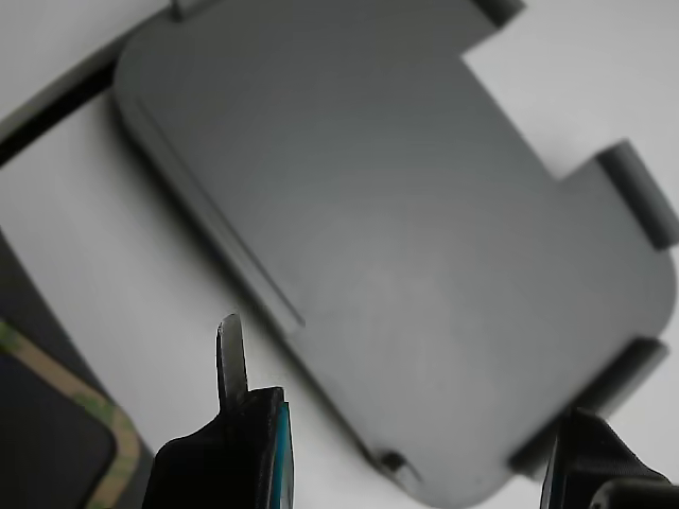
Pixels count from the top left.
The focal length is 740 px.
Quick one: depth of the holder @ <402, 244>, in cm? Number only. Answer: 30.2
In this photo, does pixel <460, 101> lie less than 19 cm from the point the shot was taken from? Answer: No.
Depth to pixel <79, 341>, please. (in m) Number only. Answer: 0.311
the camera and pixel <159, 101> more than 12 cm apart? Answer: Yes.
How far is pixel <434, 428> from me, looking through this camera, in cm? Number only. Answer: 29.3
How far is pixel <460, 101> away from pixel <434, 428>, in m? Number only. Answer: 0.143
